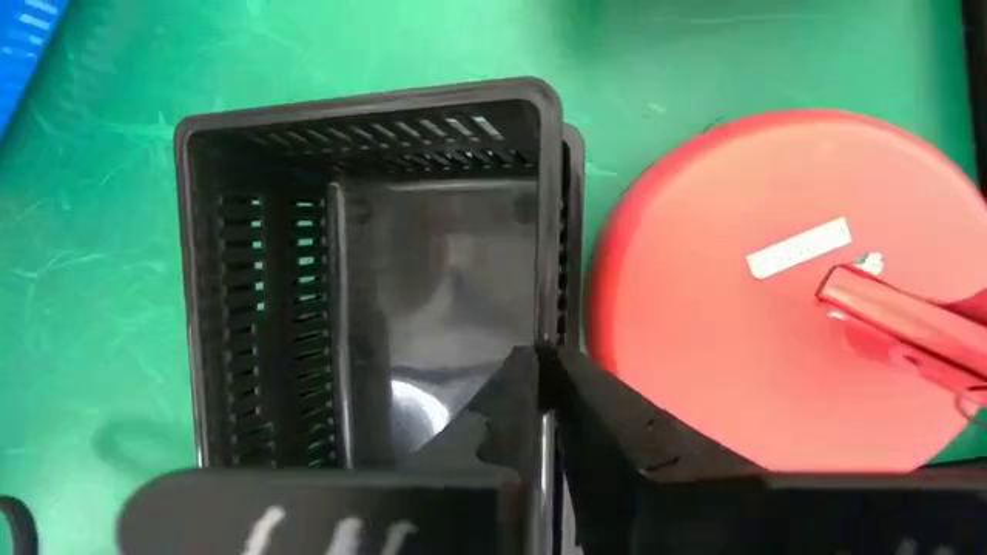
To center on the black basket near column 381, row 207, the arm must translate left.
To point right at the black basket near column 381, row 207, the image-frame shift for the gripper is up.
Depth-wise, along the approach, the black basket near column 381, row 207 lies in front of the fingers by 11.1 cm.
